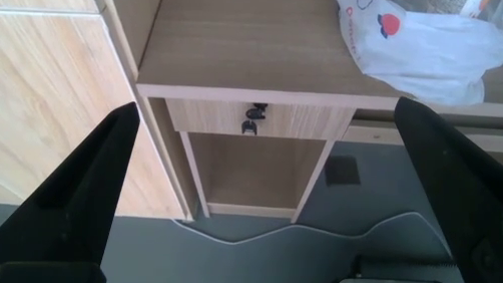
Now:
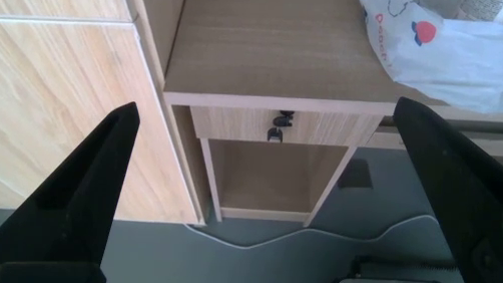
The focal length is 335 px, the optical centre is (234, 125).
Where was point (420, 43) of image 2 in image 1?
[386, 35]
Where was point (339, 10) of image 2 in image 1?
[314, 5]
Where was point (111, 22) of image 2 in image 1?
[79, 13]
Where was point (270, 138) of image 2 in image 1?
[244, 131]
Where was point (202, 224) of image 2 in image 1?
[190, 219]
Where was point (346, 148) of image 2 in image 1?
[324, 141]
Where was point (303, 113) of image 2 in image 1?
[276, 106]
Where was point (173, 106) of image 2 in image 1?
[150, 99]
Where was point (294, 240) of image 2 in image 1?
[280, 236]
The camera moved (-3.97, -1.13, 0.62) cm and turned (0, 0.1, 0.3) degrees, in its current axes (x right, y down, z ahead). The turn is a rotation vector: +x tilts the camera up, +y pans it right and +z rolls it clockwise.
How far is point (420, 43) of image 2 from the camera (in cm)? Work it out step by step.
In image 1: (386, 35)
Lens distortion: small
With the camera's turn undone = (386, 35) rotated by (0, -0.1, -0.3) degrees = (385, 34)
Shift in x = 385 - 420 = -35 px
Pixels from centre = 385 - 234 = 151 px
Depth = (focal length * move right - pixels from centre * move ahead) / shift = (335 * (-3.97) - 151 * 0.62) / (-35) = (-1329.95 - 93.62) / (-35) = -1423.57 / (-35) = 40.7 cm
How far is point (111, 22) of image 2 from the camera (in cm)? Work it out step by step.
In image 1: (79, 13)
Lens distortion: small
With the camera's turn undone = (79, 13) rotated by (0, -0.1, -0.3) degrees = (78, 14)
Shift in x = 78 - 111 = -33 px
Pixels from centre = 78 - 234 = -156 px
Depth = (focal length * move right - pixels from centre * move ahead) / shift = (335 * (-3.97) - (-156) * 0.62) / (-33) = (-1329.95 - (-96.72)) / (-33) = -1233.23 / (-33) = 37.4 cm
